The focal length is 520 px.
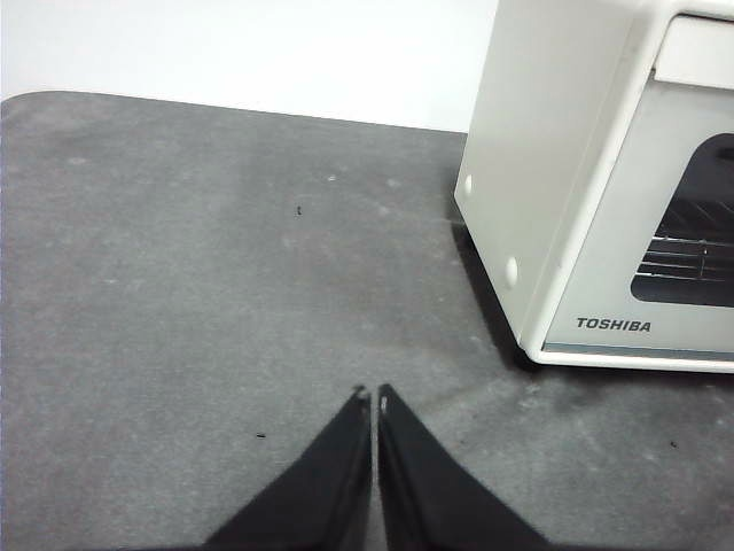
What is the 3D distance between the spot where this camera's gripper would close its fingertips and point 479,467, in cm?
15.2

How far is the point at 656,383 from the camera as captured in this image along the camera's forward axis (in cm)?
31.9

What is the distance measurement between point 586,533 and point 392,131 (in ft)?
1.780

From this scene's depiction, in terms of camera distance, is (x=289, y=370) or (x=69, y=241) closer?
(x=289, y=370)

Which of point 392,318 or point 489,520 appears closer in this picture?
point 489,520

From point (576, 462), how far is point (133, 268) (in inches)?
11.77

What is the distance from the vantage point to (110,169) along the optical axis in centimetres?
48.3

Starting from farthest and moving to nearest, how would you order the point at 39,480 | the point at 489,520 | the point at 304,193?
the point at 304,193 > the point at 39,480 > the point at 489,520

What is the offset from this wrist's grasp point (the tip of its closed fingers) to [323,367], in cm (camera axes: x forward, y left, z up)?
(17.6, 3.1, -2.3)

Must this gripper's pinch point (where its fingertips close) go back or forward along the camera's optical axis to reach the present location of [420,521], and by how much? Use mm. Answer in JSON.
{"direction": "back", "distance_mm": 54}

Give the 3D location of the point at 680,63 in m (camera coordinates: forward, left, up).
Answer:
(0.198, -0.115, 0.080)

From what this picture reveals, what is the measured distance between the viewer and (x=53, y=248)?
14.41 inches

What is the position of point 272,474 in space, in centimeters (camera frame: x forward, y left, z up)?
(23.7, 4.7, -9.0)

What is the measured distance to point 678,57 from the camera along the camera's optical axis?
0.645 ft

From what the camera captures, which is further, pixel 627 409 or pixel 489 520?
pixel 627 409

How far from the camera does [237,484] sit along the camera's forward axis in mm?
231

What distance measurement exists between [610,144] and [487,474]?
0.522 feet

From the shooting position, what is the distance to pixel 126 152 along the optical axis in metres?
0.521

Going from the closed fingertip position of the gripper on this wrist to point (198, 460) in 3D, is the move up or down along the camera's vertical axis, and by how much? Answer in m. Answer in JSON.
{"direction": "down", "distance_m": 0.055}

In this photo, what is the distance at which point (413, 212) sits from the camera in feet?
1.585

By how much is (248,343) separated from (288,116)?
17.54 inches

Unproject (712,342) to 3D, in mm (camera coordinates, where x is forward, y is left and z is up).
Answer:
(288, -185, -37)

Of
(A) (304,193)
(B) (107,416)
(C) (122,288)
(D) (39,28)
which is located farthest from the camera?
(D) (39,28)

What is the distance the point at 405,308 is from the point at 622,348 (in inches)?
5.31

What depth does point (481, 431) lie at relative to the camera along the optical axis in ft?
0.894

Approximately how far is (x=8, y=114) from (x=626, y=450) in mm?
666

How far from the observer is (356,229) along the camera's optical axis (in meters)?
0.444
